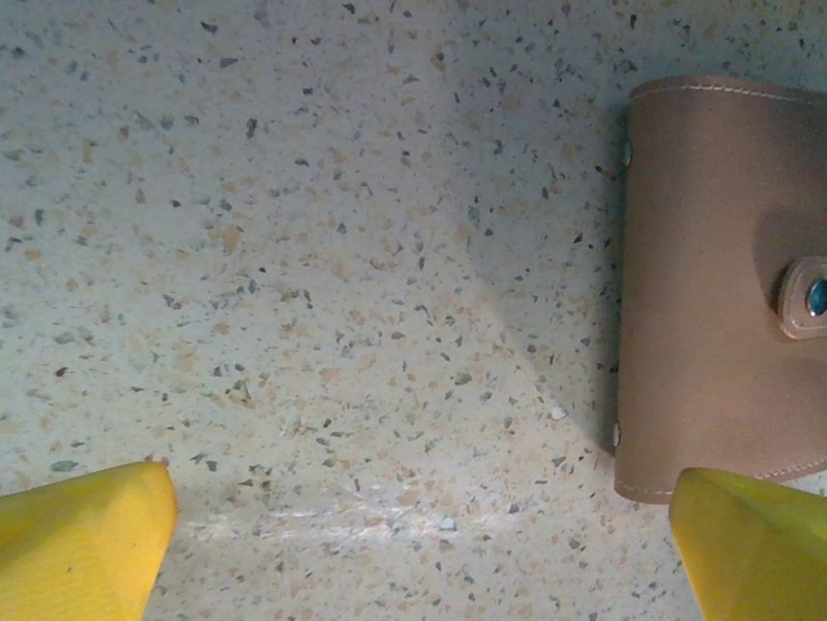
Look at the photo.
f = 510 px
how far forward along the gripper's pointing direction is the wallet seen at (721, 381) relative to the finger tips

It's 39 mm.

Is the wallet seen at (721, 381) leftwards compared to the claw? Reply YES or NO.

NO

